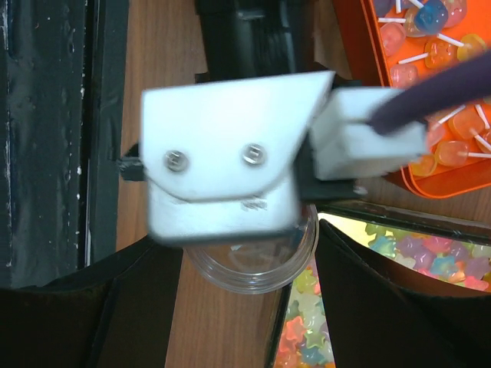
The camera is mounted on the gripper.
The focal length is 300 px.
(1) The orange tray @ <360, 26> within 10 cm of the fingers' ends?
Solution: No.
